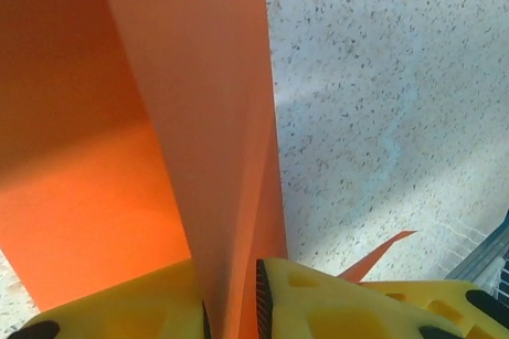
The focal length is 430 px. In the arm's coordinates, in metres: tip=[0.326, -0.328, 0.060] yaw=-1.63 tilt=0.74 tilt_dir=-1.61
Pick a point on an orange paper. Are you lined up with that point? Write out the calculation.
Orange paper: at (106, 169)
Going straight down, the gripper lands at: (138, 190)
Offset right in the picture: about -0.008 m
Offset up in the picture: about 0.011 m
Picture right, in the arm's axes = (cos(yaw), sin(yaw)) = (cos(-1.63), sin(-1.63)) = (-0.059, -0.998)
Picture up, in the arm's axes = (-sin(yaw), cos(yaw)) = (0.998, -0.059)
Move = offset right * picture right + offset up * picture up = -0.008 * (-0.059, -0.998) + 0.011 * (0.998, -0.059) = (0.011, 0.007) m
Goal = tip + move = (0.326, -0.328) + (0.011, 0.007) = (0.337, -0.321) m
Length of the move = sqrt(0.011^2 + 0.007^2) = 0.013 m
Lined up (within 0.02 m)? 0.013 < 0.02, so yes
